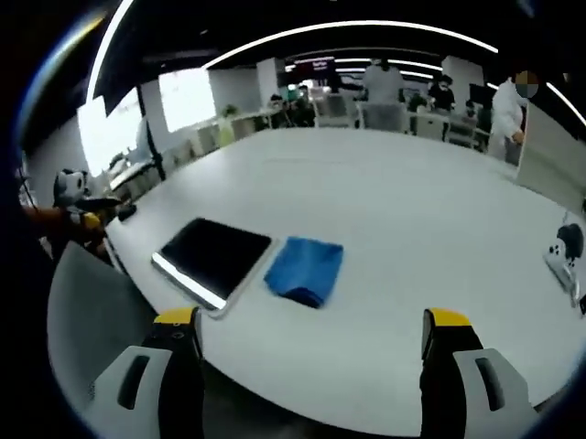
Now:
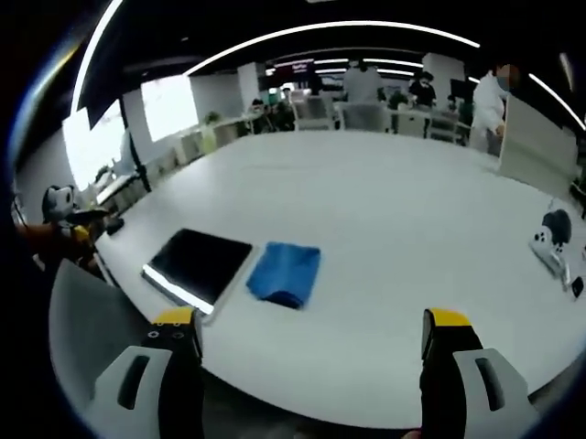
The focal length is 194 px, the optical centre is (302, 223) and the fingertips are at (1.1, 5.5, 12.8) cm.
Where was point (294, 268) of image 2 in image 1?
[317, 264]
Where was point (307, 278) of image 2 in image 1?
[328, 275]
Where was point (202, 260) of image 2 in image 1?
[217, 251]
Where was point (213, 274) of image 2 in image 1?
[228, 267]
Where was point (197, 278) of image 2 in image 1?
[210, 270]
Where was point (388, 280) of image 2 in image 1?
[409, 281]
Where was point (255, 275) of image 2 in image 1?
[273, 270]
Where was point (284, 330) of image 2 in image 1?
[301, 329]
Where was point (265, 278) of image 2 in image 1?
[284, 273]
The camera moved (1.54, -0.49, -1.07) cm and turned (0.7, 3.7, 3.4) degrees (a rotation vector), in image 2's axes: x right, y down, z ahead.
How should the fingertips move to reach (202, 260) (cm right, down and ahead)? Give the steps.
In image 1: (217, 251)
Lens distortion: too large to triangulate
Depth by eye ≈ 30.9 cm
Right of the camera ≈ -17.8 cm
Down from the camera ≈ 6.5 cm
From the fingertips = (right, down, depth) − fingertips = (-17.8, 6.5, 30.9) − (1.1, 5.5, 12.8) = (-18.9, 1.0, 18.1) cm
Between the fingers? no
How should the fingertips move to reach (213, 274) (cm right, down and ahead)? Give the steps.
In image 1: (228, 267)
Lens distortion: small
Without the rotation = (228, 267) rotated by (-0.7, -3.7, -3.4) degrees = (216, 276)
Parallax in x = 216 − 213 = 3 px, too small to triangulate
Depth by eye ≈ 27.9 cm
Right of the camera ≈ -14.2 cm
Down from the camera ≈ 8.2 cm
From the fingertips = (right, down, depth) − fingertips = (-14.2, 8.2, 27.9) − (1.1, 5.5, 12.8) = (-15.3, 2.7, 15.1) cm
Between the fingers? no
